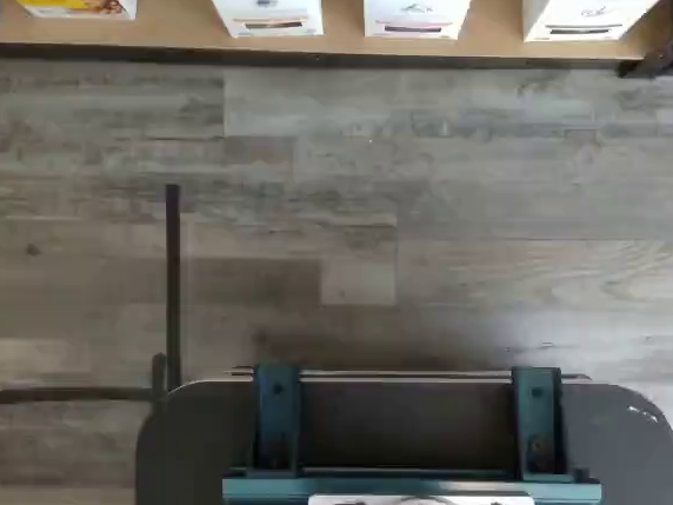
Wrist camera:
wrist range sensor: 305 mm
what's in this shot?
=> A downward view of wood-look flooring, with boxes on a shelf along the top and a dark rounded plate with teal brackets at the bottom.
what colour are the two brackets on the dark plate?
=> They're dark teal.
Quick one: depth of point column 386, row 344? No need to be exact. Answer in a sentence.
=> It's 979 mm away.
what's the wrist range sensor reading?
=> 305 mm
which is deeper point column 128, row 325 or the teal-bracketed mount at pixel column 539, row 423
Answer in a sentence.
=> That would be point column 128, row 325.
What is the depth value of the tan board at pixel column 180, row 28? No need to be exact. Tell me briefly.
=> Depth: 942 mm.
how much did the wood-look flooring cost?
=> Can't tell the flooring's cost from a photo.
